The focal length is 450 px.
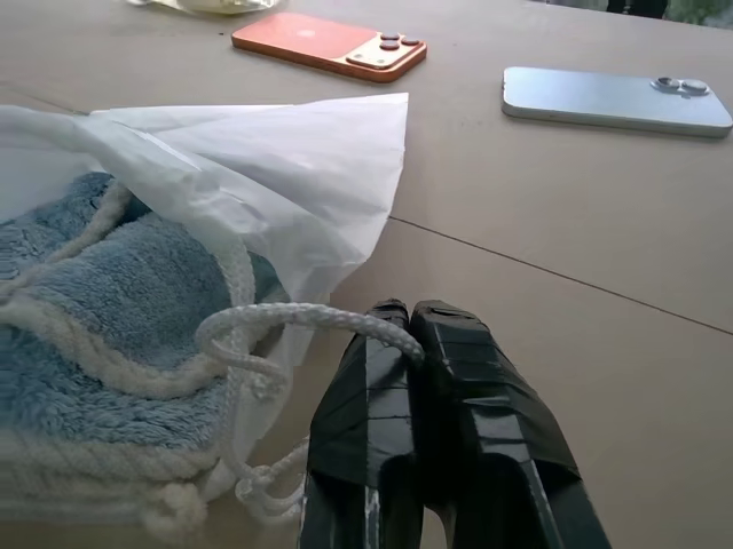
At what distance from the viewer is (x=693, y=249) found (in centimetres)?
21.2

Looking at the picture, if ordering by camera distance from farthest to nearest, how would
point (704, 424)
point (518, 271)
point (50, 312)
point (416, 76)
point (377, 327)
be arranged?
1. point (416, 76)
2. point (518, 271)
3. point (704, 424)
4. point (50, 312)
5. point (377, 327)

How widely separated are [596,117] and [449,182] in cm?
12.7

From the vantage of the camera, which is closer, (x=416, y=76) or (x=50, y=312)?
(x=50, y=312)

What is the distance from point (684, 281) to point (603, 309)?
0.04 metres

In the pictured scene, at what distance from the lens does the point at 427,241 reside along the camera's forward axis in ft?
0.71

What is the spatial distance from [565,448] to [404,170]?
214 mm

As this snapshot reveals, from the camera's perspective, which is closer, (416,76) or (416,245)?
(416,245)

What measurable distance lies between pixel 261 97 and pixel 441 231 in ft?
0.60

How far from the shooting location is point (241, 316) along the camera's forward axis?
75mm

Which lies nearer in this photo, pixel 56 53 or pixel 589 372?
pixel 589 372

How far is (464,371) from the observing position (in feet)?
0.21

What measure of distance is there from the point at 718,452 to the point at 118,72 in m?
0.43

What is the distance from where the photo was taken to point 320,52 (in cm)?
36.2

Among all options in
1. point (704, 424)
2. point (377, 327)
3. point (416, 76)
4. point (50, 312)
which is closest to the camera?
point (377, 327)

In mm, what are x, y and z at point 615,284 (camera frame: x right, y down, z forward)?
(113, 4, 198)

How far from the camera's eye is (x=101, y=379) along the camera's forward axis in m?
0.11

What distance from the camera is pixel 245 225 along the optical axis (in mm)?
123

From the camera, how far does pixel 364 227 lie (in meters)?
0.18

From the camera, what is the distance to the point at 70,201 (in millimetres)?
143

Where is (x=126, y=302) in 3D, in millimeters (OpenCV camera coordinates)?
(-63, 8, 119)

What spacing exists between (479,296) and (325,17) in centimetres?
37.6

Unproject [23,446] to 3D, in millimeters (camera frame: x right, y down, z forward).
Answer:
(-79, 40, 103)
